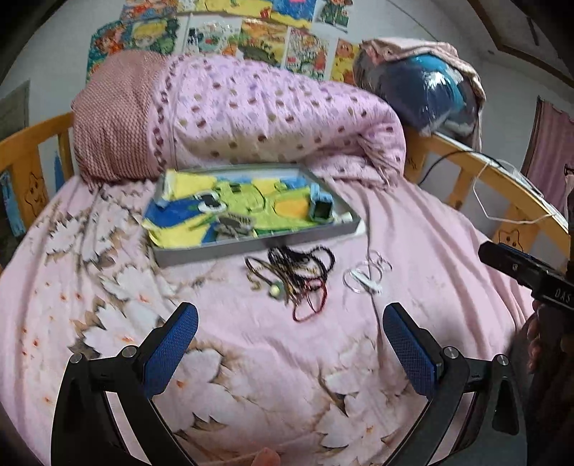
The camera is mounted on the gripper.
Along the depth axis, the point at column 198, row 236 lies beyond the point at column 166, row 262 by 7 cm.
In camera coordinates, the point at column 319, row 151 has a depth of 57 cm.
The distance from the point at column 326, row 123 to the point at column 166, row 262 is 43 cm.
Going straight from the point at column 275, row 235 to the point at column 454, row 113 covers 75 cm.
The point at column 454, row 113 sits 50 cm from the camera.
